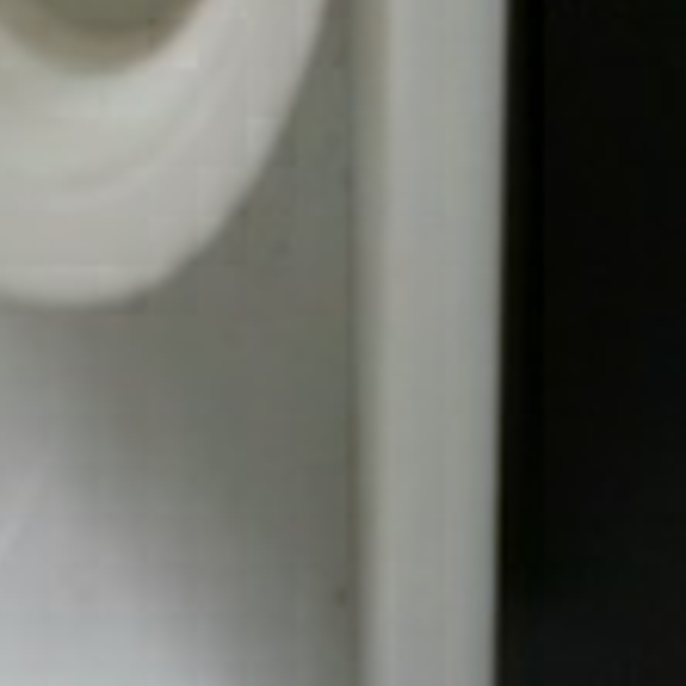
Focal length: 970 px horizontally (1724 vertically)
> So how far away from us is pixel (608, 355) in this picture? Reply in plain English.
0.099 metres.
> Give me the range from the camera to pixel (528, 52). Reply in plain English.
0.095 metres.
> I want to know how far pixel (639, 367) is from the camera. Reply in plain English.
About 0.100 metres from the camera.
